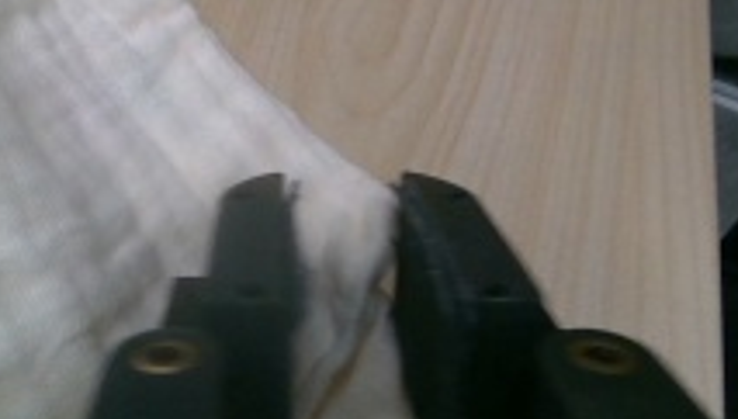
camera to point (597,43) distance pls -> 173 mm
Estimate, in the real 3D scene, the distance from point (687,361) to point (597,43). -> 73 mm
distance from camera to point (531,399)? -> 74 mm
Measure the straight-line distance from point (653,64) to point (427,81). -> 57 mm
How far do you reckon point (531,399) is from point (687,161)? -> 104 mm
From the camera, how far is point (687,361)? -> 135 mm
Estimate the camera's range to point (687,161). -> 161 mm
How far does the camera sit from point (427,81)? -> 150 mm
